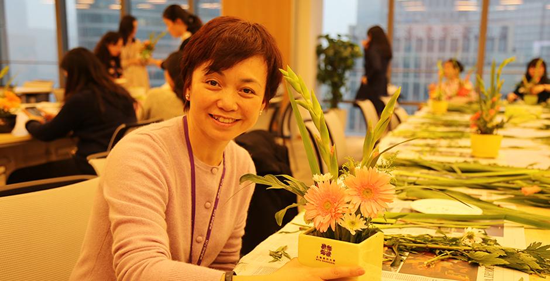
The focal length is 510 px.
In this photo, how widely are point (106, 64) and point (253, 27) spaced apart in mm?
5142

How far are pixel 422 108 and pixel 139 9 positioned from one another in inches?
242

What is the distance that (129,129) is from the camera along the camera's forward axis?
2775 millimetres

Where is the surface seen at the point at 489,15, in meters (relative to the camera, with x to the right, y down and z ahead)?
(3.53, -2.06, 8.44)

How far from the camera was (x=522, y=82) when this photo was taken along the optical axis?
6641 mm

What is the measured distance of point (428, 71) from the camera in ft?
29.5

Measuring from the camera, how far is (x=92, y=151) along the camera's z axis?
135 inches

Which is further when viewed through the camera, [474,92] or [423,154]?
[474,92]

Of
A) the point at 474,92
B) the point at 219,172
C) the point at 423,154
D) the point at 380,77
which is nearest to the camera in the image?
the point at 219,172

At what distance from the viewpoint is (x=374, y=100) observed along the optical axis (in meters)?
7.33

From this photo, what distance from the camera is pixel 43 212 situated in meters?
1.37

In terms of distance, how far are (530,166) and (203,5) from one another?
810cm

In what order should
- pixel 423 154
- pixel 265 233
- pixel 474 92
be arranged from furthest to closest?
pixel 474 92 → pixel 423 154 → pixel 265 233

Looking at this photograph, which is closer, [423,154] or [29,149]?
[423,154]

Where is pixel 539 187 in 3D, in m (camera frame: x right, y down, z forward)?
(0.93, 0.16, 1.80)

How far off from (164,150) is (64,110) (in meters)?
2.26

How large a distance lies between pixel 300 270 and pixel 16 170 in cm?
299

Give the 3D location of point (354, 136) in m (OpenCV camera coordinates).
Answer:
(1.46, -0.08, 9.45)

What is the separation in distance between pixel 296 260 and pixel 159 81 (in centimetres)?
924

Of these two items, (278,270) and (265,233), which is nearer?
(278,270)

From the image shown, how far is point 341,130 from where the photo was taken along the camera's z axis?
3619mm

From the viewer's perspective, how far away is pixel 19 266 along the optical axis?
130cm

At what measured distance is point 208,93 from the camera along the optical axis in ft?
4.25
